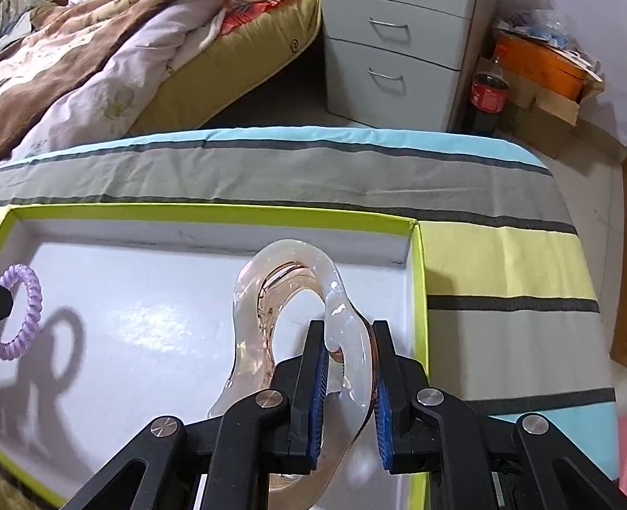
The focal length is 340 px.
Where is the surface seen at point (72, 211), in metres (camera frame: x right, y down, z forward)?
(-0.149, -0.025, 0.171)

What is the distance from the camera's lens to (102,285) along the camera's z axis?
0.567 feet

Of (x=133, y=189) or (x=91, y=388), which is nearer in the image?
(x=91, y=388)

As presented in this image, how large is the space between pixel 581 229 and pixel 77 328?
1.043m

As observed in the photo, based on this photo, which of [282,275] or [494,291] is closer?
[282,275]

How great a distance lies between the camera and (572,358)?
5.11 inches

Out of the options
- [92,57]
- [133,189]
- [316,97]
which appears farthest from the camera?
[316,97]

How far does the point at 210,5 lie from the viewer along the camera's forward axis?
23.54 inches

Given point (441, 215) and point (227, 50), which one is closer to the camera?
point (441, 215)

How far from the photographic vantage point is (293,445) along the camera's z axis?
0.069 m

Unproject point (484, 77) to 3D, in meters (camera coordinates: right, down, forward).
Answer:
(0.440, -0.469, 0.733)

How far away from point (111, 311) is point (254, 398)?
128 millimetres

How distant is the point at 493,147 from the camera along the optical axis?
208 mm

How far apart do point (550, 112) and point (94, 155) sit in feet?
3.241

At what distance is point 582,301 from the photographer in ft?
0.473

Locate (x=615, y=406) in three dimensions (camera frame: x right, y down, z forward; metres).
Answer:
(0.152, 0.081, 0.111)

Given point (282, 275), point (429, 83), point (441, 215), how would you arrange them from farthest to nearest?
point (429, 83)
point (441, 215)
point (282, 275)

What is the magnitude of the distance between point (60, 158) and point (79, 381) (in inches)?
8.64

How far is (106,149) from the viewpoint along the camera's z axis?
0.241 meters

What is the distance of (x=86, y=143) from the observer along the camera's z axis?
43.5 cm

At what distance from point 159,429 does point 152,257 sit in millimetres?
131

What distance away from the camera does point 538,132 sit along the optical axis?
32.24 inches

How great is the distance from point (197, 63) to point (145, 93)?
15.8 centimetres
